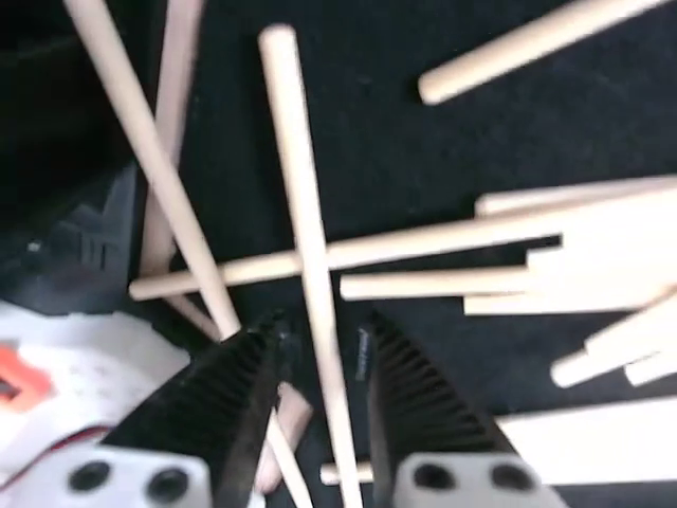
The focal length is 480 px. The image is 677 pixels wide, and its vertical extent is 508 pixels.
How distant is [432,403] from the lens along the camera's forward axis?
0.095 meters

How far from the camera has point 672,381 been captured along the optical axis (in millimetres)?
128

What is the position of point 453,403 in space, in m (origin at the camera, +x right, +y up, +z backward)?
(0.024, -0.031, -0.094)

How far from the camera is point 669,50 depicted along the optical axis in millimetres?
87

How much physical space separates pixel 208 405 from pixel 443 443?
0.045 metres

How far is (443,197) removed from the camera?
10.9 cm

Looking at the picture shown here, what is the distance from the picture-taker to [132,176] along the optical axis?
0.402 ft

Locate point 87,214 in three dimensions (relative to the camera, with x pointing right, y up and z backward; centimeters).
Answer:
(-6.6, 0.9, -12.9)

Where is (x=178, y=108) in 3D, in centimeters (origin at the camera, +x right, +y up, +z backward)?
(-3.5, 3.2, -11.0)

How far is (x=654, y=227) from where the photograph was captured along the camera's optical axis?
0.341 feet

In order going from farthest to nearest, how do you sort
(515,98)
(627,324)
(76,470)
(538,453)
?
(538,453), (627,324), (515,98), (76,470)

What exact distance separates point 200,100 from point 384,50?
4.3cm

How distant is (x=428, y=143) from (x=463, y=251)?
2.9cm

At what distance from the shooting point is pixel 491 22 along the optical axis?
0.089m

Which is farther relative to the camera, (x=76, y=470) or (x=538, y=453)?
(x=538, y=453)

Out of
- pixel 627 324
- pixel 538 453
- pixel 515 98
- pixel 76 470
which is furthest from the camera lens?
pixel 538 453

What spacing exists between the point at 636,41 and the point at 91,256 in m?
0.140

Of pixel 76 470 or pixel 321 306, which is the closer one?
pixel 76 470

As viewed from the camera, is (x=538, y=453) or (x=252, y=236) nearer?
(x=252, y=236)

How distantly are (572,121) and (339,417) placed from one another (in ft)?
0.347

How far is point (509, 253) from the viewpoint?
11.4cm

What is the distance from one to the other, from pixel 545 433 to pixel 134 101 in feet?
0.478

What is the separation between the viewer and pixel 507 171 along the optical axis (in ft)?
0.340
